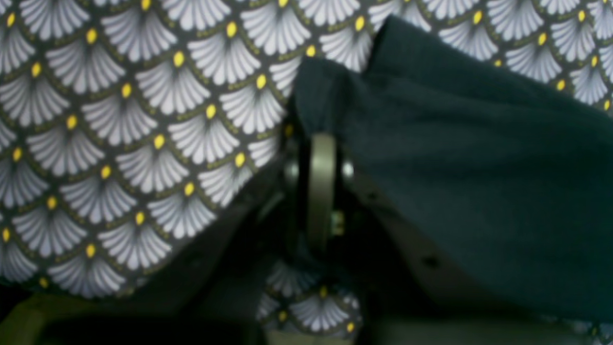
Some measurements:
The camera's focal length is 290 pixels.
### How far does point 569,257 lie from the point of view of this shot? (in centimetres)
15.2 centimetres

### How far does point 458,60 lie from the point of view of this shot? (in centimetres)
13.6 centimetres

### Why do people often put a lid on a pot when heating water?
A lid keeps the heat in, so the water boils faster.

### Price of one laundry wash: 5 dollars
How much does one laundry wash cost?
One laundry wash costs 5 dollars.

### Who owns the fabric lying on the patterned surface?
Can't tell from the photo

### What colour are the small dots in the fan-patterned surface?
Yellow

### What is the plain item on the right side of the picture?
A piece of dark fabric

